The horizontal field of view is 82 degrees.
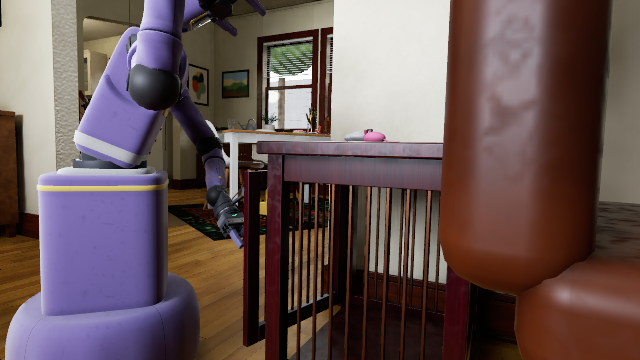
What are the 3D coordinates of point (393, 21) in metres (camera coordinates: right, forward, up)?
(0.252, 1.260, 0.544)

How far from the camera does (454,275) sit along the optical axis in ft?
2.209

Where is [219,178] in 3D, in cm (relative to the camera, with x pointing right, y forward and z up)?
(-29.8, 108.9, 0.4)

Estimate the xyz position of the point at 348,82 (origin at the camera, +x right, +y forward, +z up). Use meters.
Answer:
(0.104, 1.344, 0.357)

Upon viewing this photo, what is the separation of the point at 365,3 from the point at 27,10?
7.099ft

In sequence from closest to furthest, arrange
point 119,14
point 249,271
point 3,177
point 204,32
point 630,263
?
point 630,263, point 249,271, point 3,177, point 119,14, point 204,32

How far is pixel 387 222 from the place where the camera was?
0.739 m

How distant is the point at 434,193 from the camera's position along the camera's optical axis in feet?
4.045

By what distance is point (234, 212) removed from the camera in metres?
1.020

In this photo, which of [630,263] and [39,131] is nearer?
[630,263]

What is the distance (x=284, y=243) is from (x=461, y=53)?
2.045 ft

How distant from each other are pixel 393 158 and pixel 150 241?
0.598 meters

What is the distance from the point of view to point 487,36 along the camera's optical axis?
11.92 inches

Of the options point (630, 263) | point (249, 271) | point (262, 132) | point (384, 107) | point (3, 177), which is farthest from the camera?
point (262, 132)

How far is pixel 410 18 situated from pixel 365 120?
0.368 metres

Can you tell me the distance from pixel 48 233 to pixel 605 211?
3.450 feet

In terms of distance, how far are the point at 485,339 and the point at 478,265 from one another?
1019mm

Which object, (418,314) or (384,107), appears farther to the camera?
(384,107)

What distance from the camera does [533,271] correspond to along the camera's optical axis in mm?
297

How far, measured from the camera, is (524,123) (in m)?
0.290

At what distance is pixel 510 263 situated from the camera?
0.303 m

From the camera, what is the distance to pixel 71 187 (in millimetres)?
803

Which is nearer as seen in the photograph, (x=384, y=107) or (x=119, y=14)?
(x=384, y=107)
